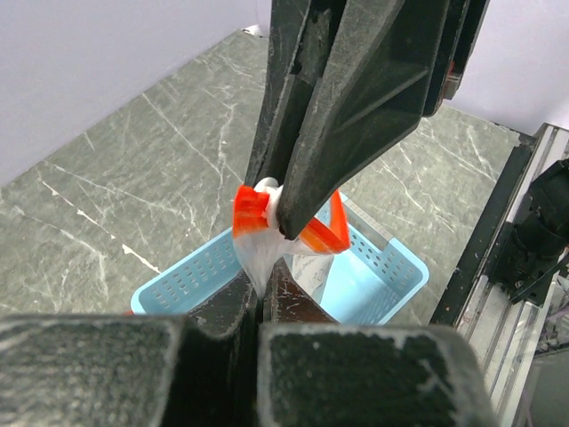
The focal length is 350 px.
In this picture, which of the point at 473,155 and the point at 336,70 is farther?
the point at 473,155

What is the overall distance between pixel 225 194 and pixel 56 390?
564mm

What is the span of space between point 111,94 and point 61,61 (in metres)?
0.11

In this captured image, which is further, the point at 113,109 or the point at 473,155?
the point at 113,109

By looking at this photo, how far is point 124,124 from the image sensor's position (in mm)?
695

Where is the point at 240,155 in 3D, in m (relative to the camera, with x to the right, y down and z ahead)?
(-0.079, -0.111, 0.638)

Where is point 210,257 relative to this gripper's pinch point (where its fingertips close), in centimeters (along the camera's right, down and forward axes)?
(-9.7, 3.6, 30.4)

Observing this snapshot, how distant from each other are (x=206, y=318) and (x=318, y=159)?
0.06 m

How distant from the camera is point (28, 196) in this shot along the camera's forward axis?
0.59 meters

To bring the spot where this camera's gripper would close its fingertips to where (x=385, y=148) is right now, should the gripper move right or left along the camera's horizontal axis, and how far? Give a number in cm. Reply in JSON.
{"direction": "right", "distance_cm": 3.8}

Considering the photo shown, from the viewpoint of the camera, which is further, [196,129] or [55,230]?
[196,129]

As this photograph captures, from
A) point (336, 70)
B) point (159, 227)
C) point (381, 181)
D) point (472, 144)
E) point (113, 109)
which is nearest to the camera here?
point (336, 70)

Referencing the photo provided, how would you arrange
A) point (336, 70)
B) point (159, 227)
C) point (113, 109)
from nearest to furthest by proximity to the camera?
point (336, 70) → point (159, 227) → point (113, 109)

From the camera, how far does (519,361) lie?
423mm

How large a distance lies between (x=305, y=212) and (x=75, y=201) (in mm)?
589

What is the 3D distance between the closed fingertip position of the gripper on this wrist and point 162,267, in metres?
0.41

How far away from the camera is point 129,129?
68.6 centimetres

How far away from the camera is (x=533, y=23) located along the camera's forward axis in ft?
1.87

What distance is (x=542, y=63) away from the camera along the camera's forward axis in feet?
1.97

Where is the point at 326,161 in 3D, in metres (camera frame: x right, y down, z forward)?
(0.014, -0.018, 0.113)

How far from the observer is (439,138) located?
2.144 ft

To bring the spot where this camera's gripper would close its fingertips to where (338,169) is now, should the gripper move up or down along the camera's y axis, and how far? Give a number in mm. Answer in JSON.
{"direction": "up", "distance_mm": 35}

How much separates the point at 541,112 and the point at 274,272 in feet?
2.48

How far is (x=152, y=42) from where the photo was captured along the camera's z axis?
715 millimetres

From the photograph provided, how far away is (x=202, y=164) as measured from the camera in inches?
24.72

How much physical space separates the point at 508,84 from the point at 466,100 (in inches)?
3.21

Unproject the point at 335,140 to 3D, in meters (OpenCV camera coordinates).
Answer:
(0.017, -0.024, 0.112)
